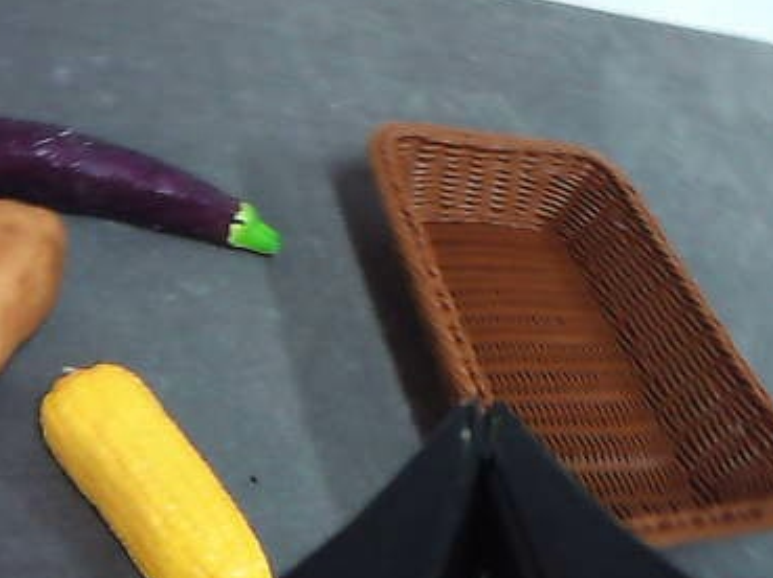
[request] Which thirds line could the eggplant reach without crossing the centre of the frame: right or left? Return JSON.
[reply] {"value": "left"}
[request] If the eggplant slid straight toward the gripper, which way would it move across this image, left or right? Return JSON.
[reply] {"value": "right"}
